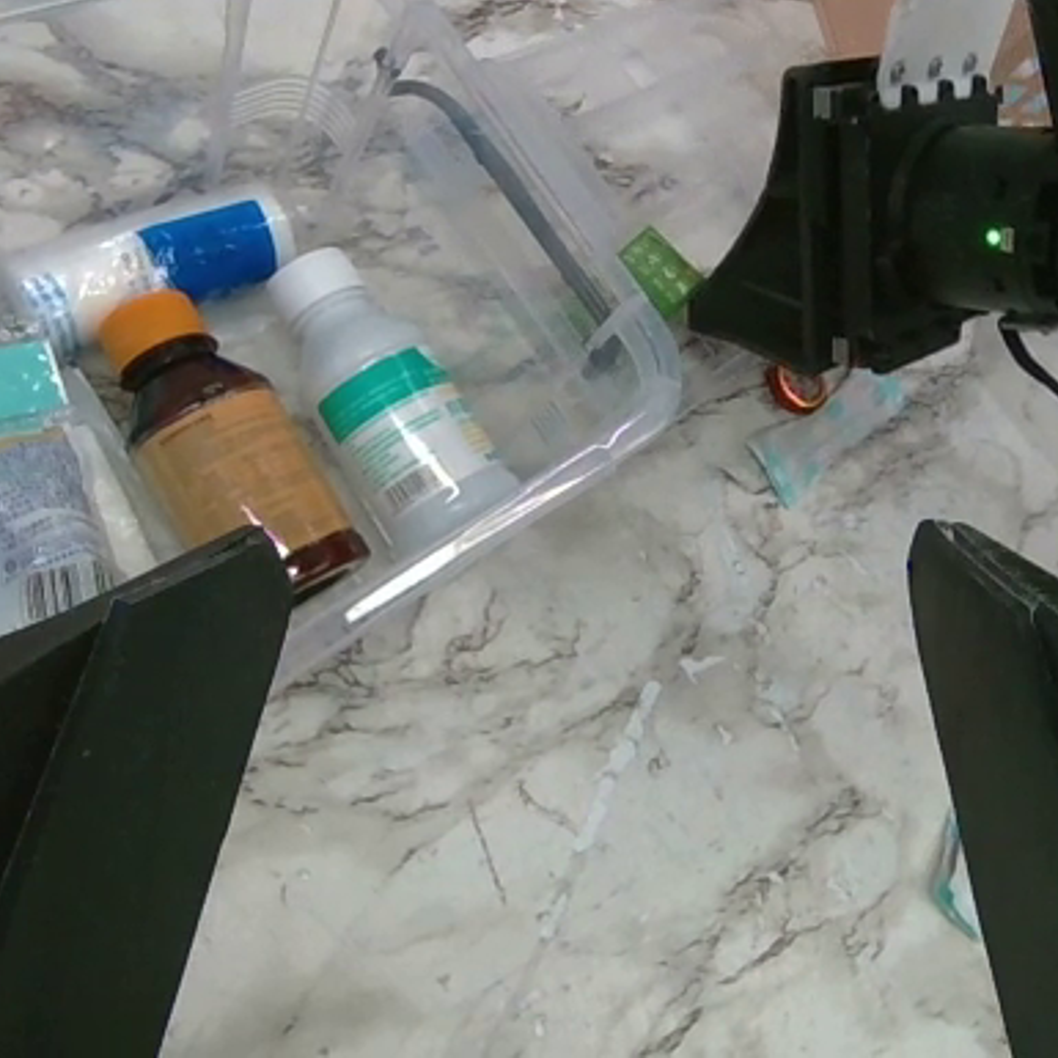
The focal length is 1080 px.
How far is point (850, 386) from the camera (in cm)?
46.7
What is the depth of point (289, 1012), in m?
0.292
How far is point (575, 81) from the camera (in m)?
0.470
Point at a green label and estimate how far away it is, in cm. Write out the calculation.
Pixel: (408, 372)
Endpoints: (326, 420), (431, 361)
Apparent size = √((431 - 326)² + (420 - 361)²) = 120 px
Real size ≈ 3.6 cm
Depth = focal length × real size / apparent size = 1080 × 3.6 / 120 = 32.4 cm
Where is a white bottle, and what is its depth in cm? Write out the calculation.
Pixel: (421, 465)
Endpoints: (326, 428), (433, 357)
Apparent size = √((433 - 326)² + (428 - 357)²) = 128 px
Real size ≈ 3.9 cm
Depth = focal length × real size / apparent size = 1080 × 3.9 / 128 = 32.9 cm
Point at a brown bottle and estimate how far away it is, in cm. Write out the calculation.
Pixel: (212, 441)
Endpoints: (129, 304), (306, 592)
Apparent size = √((306 - 129)² + (592 - 304)²) = 338 px
Real size ≈ 10.0 cm
Depth = focal length × real size / apparent size = 1080 × 10.0 / 338 = 32.0 cm
